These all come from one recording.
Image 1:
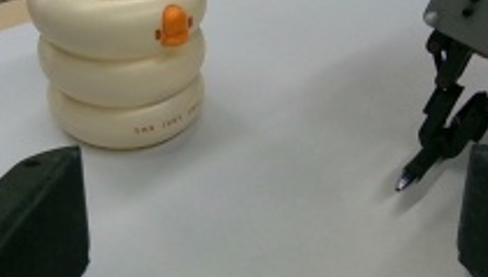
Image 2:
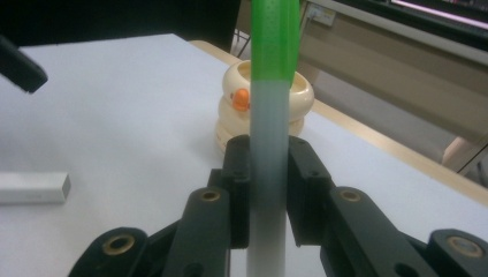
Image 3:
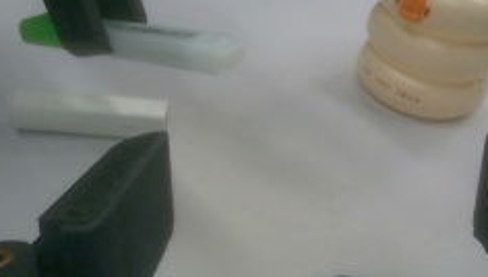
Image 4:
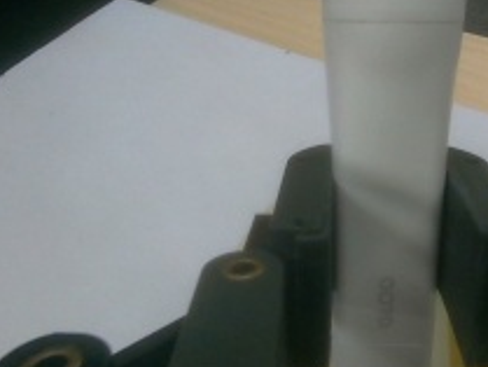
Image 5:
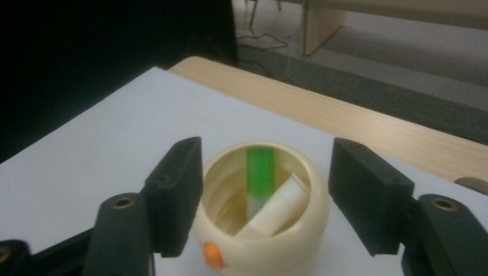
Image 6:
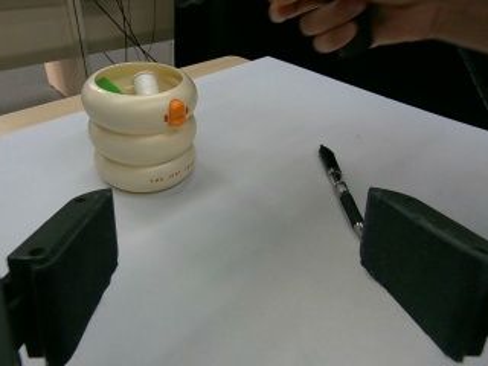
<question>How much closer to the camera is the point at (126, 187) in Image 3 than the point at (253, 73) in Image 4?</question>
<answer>284 millimeters</answer>
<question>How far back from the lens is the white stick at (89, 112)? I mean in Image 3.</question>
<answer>Roughly 271 millimeters</answer>
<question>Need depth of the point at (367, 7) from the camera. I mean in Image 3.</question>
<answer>Roughly 483 millimeters</answer>
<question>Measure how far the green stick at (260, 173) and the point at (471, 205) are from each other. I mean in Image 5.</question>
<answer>Roughly 221 millimeters</answer>
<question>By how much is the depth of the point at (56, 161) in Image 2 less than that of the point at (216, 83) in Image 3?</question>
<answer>96 millimeters</answer>
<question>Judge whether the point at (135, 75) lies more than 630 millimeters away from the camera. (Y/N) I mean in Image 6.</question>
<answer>N</answer>
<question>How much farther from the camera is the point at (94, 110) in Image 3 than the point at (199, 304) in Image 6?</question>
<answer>41 millimeters</answer>
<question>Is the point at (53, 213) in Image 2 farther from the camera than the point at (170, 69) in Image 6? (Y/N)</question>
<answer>N</answer>
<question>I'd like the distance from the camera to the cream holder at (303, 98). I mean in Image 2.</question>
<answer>Roughly 260 millimeters</answer>
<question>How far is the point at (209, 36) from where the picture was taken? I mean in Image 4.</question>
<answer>Roughly 405 millimeters</answer>
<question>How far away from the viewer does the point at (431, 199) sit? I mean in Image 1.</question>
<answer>Roughly 305 millimeters</answer>
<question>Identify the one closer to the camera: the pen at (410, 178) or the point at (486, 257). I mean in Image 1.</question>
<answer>The point at (486, 257)</answer>
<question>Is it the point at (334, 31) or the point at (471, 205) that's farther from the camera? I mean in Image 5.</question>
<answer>The point at (334, 31)</answer>
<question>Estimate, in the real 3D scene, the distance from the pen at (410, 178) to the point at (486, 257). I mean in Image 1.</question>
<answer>Roughly 223 millimeters</answer>
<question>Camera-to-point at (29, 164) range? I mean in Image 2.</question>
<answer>Roughly 238 millimeters</answer>
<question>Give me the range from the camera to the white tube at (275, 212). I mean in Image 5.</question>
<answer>Roughly 184 millimeters</answer>
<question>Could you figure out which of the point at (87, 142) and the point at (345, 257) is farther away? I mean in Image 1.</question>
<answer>The point at (87, 142)</answer>
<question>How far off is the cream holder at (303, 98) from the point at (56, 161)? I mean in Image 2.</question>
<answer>Roughly 256 millimeters</answer>
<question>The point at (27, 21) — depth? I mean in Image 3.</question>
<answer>Roughly 246 millimeters</answer>
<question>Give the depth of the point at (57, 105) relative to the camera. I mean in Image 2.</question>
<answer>Roughly 312 millimeters</answer>
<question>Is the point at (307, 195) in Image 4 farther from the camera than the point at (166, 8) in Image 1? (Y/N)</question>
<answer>N</answer>
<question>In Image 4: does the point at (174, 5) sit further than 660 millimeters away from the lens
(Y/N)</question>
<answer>N</answer>
